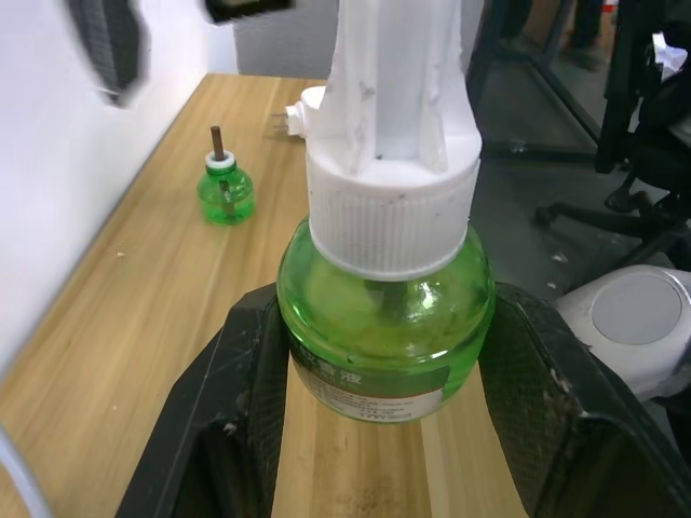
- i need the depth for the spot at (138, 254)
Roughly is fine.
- around 32 cm
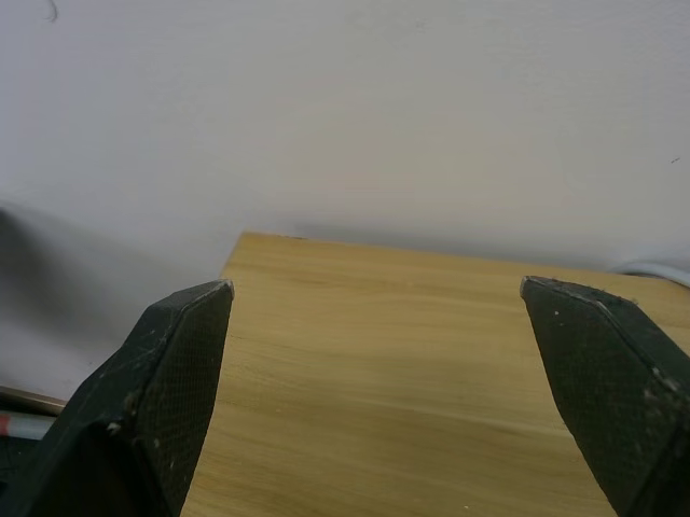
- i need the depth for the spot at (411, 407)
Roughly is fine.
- around 21 cm
